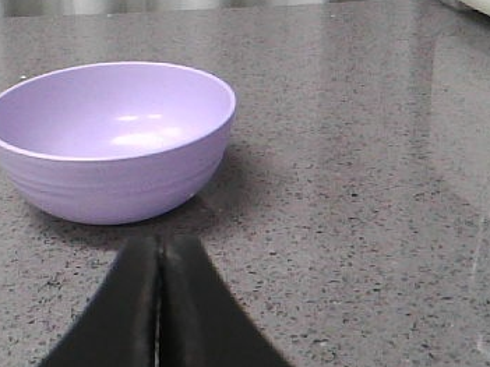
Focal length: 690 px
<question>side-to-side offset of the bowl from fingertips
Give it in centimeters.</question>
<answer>left 3.1cm</answer>
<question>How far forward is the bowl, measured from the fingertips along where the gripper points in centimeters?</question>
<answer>28.0cm</answer>
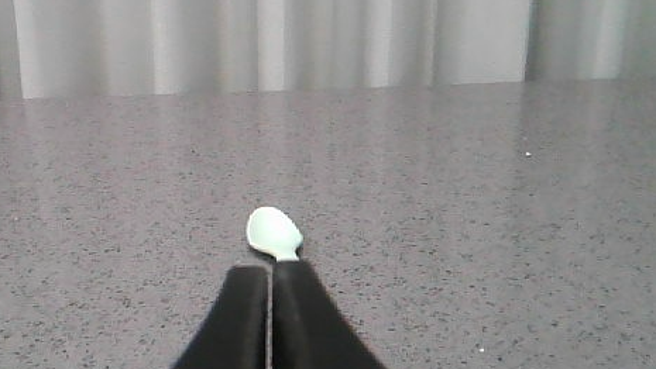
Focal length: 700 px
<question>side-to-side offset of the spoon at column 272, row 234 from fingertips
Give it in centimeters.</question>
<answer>right 0.8cm</answer>
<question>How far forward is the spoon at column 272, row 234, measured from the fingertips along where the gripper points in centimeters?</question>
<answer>26.3cm</answer>
